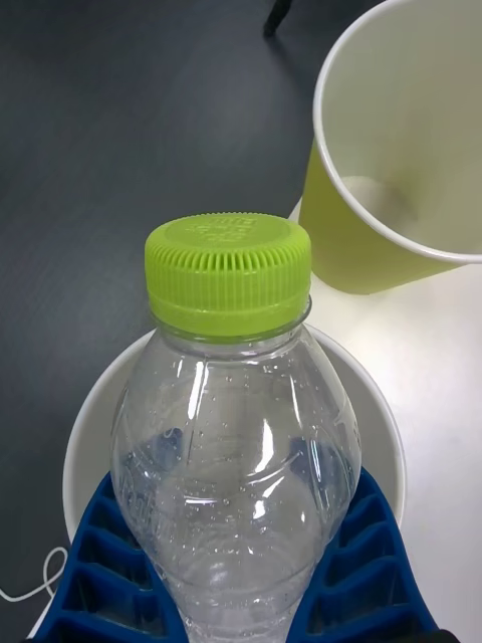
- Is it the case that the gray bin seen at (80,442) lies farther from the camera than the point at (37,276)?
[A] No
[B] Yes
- [A] No
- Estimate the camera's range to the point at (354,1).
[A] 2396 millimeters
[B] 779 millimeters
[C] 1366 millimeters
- [C] 1366 millimeters
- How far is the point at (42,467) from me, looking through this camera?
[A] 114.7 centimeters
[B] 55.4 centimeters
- [A] 114.7 centimeters
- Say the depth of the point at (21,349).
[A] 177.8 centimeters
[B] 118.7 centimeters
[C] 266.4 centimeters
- [B] 118.7 centimeters
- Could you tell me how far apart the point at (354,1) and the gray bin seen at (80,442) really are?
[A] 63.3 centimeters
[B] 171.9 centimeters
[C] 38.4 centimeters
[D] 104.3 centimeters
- [B] 171.9 centimeters
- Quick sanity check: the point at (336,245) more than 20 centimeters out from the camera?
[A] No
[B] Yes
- [B] Yes
